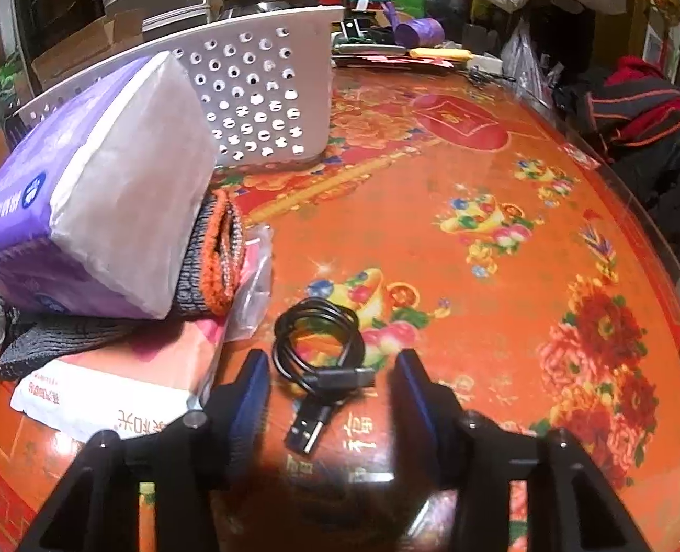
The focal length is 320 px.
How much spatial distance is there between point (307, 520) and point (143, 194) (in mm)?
131

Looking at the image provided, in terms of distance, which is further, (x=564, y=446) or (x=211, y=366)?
(x=211, y=366)

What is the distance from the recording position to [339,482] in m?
0.105

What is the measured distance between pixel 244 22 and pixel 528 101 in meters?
0.484

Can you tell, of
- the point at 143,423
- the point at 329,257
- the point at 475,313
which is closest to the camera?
the point at 143,423

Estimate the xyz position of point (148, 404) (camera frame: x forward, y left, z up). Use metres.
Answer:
(0.101, 0.074, -0.050)

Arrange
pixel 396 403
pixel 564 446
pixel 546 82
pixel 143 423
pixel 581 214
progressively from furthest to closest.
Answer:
pixel 546 82 > pixel 581 214 > pixel 396 403 > pixel 143 423 > pixel 564 446

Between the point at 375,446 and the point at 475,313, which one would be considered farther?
the point at 475,313

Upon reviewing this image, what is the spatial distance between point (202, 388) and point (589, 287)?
0.221 m

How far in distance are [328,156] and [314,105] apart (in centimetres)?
5.9

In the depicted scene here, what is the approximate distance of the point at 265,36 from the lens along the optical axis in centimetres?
15.2

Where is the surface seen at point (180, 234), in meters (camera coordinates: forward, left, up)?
(0.116, 0.063, 0.016)

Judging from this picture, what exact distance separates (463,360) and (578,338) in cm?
7.4

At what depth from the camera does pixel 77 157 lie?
6.3 centimetres

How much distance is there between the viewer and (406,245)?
0.607 ft

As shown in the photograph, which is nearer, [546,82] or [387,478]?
[387,478]

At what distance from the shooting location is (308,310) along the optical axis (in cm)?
14.0

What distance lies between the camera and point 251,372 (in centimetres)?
10.8

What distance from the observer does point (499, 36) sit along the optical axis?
61.2cm

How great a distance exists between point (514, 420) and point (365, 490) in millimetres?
70

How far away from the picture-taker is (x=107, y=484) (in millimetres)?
48

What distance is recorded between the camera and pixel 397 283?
0.548 feet

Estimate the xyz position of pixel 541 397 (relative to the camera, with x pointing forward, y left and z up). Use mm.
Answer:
(120, -94, -56)
